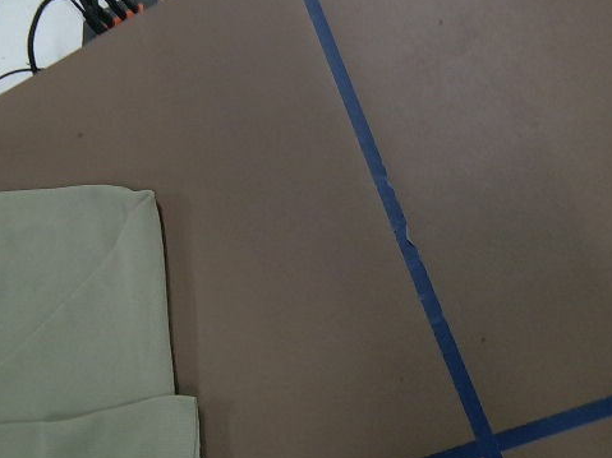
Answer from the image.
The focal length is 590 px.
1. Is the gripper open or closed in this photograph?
This cannot be determined, because no gripper fingers or jaws are visible in the photograph.
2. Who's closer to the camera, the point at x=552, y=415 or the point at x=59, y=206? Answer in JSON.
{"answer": "point at x=552, y=415"}
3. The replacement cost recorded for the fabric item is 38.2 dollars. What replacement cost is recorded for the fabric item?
38.2 dollars
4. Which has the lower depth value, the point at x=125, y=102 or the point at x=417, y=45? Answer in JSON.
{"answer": "point at x=417, y=45"}
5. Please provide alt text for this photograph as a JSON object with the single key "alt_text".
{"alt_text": "A folded pale green cloth on a brown surface marked with crossing lines of blue tape, with dark cables in the upper left corner."}
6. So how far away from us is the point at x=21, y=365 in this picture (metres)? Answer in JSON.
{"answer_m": 0.454}
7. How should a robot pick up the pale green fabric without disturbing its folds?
It should support the fabric from beneath and lift it slowly, keeping the folded layers together.
